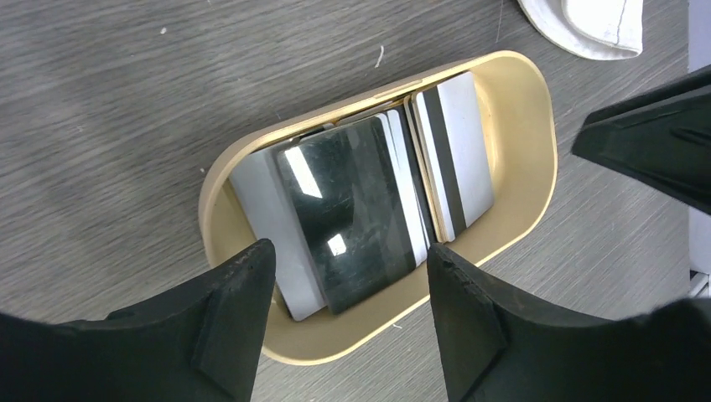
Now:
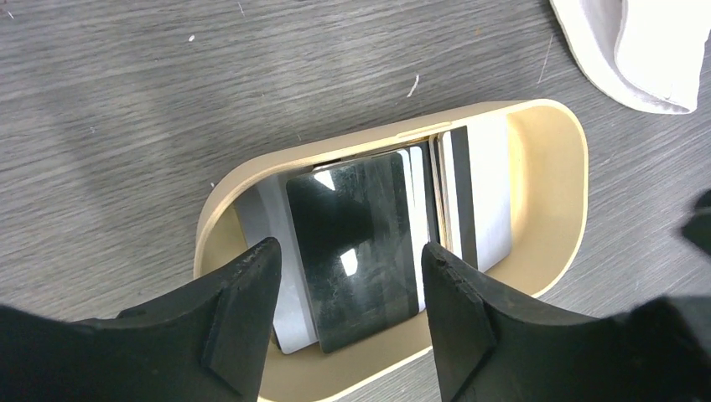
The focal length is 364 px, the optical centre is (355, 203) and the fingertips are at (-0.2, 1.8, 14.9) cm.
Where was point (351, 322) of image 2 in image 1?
[355, 283]
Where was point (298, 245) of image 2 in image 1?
[298, 217]
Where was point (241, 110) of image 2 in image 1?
[220, 95]
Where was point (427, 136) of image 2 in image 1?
[402, 97]
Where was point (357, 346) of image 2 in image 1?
[363, 304]
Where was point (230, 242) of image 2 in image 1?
[231, 220]
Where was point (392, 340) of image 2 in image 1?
[395, 295]
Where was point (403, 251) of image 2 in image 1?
[393, 210]
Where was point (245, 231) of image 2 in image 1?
[240, 208]
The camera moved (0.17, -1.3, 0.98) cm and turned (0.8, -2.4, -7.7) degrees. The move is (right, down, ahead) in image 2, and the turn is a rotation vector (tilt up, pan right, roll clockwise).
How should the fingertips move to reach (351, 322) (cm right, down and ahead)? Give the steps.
Same point in image 1: (355, 283)
Lens distortion: small
Corrected for the turn = (355, 283) rotated by (-0.8, 2.4, 7.7) degrees = (359, 289)
Parallax in y = 289 - 322 = -33 px
Pixels from centre = 289 - 203 = 86 px
Depth = (focal length · move down - pixels from centre · move ahead) / parallax = (364 · (-1.3) - 86 · 0.98) / (-33) = (-473.2 - 84.28) / (-33) = -557.48 / (-33) = 16.9 cm
Right of the camera = (x - centre x) · depth / focal length = (351 - 355) · 16.9 / 364 = -0.2 cm
Down from the camera = (y - centre y) · depth / focal length = (322 - 203) · 16.9 / 364 = 5.5 cm
Offset = (right, down, depth) - fingertips = (-0.2, 5.5, 16.9) - (-0.2, 1.8, 14.9) = (0.0, 3.7, 2.0) cm
Between the fingers? no
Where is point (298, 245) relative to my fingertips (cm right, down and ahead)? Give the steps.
Same point in image 1: (298, 217)
Lens distortion: small
Corrected for the turn = (298, 217) rotated by (-0.8, 2.4, 7.7) degrees = (312, 215)
Parallax in y = 215 - 245 = -30 px
Pixels from centre = 215 - 203 = 12 px
Depth = (focal length · move down - pixels from centre · move ahead) / parallax = (364 · (-1.3) - 12 · 0.98) / (-30) = (-473.2 - 11.76) / (-30) = -484.96 / (-30) = 16.2 cm
Right of the camera = (x - centre x) · depth / focal length = (298 - 355) · 16.2 / 364 = -2.5 cm
Down from the camera = (y - centre y) · depth / focal length = (245 - 203) · 16.2 / 364 = 1.9 cm
Offset = (right, down, depth) - fingertips = (-2.5, 1.9, 16.2) - (-0.2, 1.8, 14.9) = (-2.3, 0.1, 1.3) cm
Between the fingers? maybe
